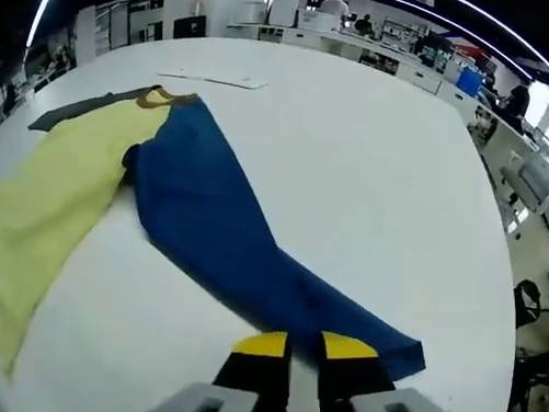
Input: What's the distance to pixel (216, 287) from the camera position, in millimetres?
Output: 138 millimetres
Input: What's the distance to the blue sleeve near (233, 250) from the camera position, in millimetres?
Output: 155 millimetres
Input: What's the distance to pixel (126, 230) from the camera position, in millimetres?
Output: 164 millimetres
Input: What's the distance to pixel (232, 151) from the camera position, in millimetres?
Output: 230 millimetres
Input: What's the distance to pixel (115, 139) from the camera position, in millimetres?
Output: 244 millimetres
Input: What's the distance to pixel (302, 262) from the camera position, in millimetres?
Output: 160 millimetres
